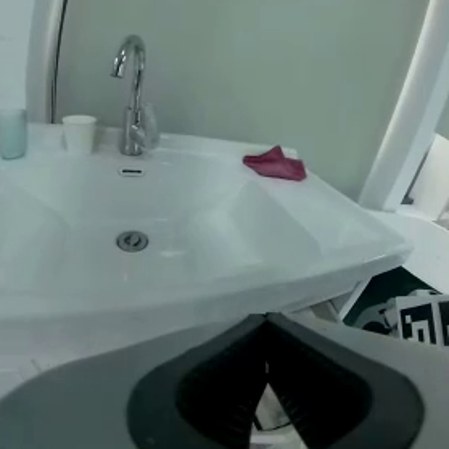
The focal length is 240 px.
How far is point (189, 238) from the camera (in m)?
0.538
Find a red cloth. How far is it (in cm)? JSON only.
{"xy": [275, 164], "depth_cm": 73.6}
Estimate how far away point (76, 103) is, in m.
0.589
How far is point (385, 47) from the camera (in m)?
1.026
